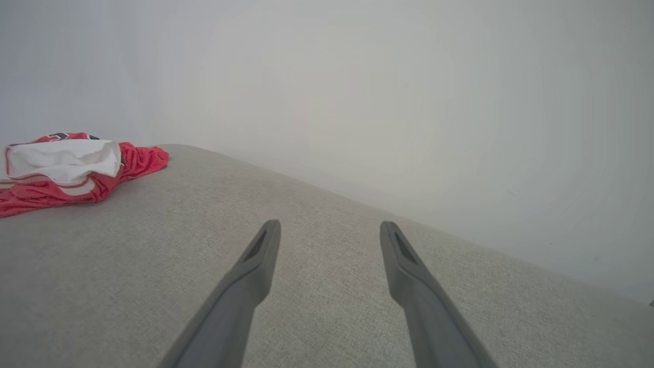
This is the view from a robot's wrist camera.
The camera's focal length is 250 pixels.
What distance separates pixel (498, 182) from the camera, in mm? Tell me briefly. The z-distance from the camera to pixel (498, 182) is 399 millimetres.
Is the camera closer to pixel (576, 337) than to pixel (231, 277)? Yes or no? No
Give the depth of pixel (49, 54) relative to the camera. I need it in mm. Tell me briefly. The camera sees pixel (49, 54) at a depth of 638 millimetres.
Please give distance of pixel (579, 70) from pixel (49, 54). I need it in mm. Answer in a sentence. A string stretched from pixel (579, 70) to pixel (49, 54) would measure 1140 millimetres.
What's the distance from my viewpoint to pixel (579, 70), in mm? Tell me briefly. In camera coordinates, pixel (579, 70) has a depth of 302 millimetres.
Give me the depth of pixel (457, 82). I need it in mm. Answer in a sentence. As far as I can tell, pixel (457, 82) is 369 millimetres from the camera.
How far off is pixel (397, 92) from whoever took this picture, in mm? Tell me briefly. Pixel (397, 92) lies at roughly 413 millimetres from the camera.
